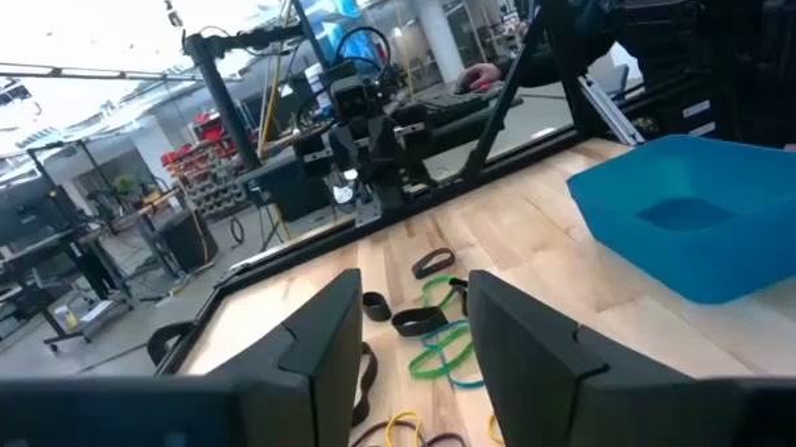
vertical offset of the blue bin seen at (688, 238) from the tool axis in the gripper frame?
down 2.6 inches
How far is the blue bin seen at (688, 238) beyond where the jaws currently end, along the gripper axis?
about 7.4 inches
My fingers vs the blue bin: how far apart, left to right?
right 8.5 inches
